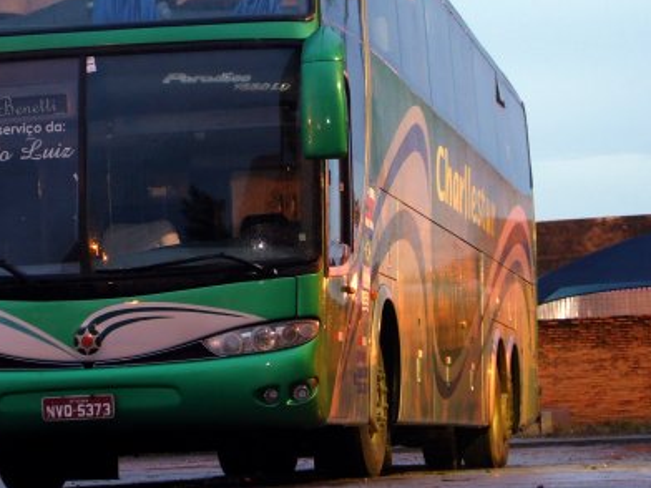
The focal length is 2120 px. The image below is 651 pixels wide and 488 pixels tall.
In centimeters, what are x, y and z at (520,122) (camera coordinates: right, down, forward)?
(231, -144, 2506)

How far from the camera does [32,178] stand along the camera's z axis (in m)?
13.3

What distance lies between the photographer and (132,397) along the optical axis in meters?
13.1

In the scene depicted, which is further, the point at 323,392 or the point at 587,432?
the point at 587,432

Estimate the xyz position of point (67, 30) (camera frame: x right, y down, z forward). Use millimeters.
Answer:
(-1639, -1354, 13372)

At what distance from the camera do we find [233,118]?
43.3 feet

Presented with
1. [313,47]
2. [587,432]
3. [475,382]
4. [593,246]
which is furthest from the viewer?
[593,246]

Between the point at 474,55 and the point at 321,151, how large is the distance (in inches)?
330

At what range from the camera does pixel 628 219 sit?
49.2 m

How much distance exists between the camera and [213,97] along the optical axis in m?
13.2

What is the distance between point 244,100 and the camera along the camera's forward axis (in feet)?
43.3

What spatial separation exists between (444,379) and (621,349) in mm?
24770

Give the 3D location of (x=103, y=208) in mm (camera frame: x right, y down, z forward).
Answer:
(-1380, -222, 13153)

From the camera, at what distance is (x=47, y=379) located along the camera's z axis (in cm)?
1314

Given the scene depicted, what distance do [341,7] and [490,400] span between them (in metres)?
7.35

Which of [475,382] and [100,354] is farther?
[475,382]

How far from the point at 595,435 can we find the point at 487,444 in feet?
60.7

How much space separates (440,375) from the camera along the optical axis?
17.4 meters

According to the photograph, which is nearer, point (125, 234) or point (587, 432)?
point (125, 234)

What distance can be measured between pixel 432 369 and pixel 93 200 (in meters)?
4.67

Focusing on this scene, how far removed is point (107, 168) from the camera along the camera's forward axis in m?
13.2

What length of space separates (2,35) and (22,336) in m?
1.93

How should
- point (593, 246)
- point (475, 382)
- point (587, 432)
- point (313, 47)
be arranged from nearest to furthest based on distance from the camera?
point (313, 47) → point (475, 382) → point (587, 432) → point (593, 246)
